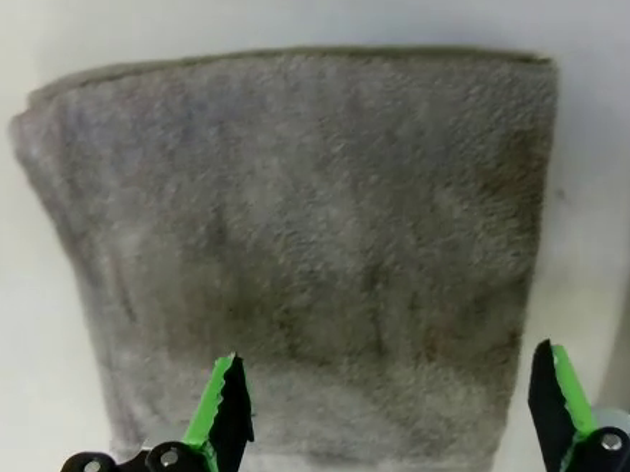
- closest between the point at (287, 237) and the point at (373, 115): the point at (373, 115)
- the point at (155, 426) depth from viewpoint: 20 centimeters
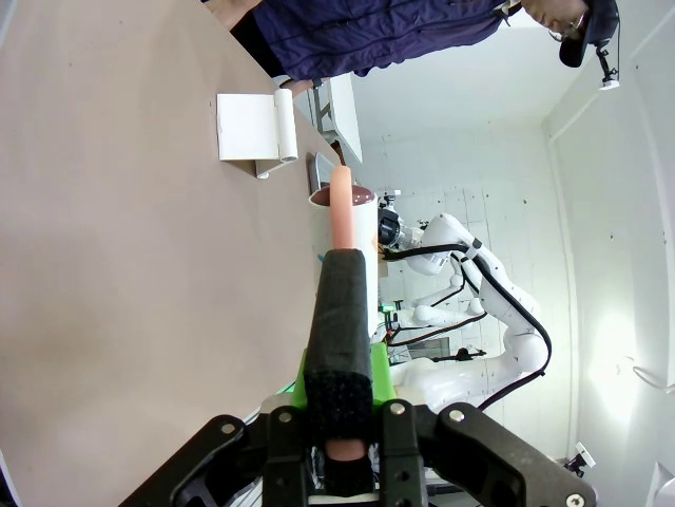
- closest between the point at (497, 76) and the point at (62, 71): the point at (62, 71)
- the point at (545, 242) depth from viewpoint: 363 centimeters
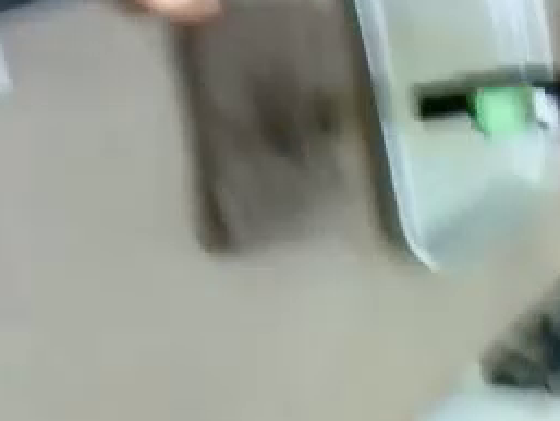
- closest between the point at (439, 153) and the point at (83, 402): the point at (83, 402)
- the point at (64, 14) depth from viewpoint: 40 centimeters
